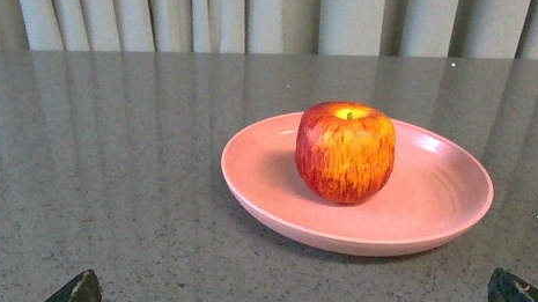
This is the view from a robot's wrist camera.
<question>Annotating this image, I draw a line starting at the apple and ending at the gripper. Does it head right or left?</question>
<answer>left</answer>
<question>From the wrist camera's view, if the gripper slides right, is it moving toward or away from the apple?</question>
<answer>toward</answer>
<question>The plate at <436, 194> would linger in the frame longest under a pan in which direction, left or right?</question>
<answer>right</answer>
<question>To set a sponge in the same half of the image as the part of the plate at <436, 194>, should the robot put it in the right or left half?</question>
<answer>right</answer>
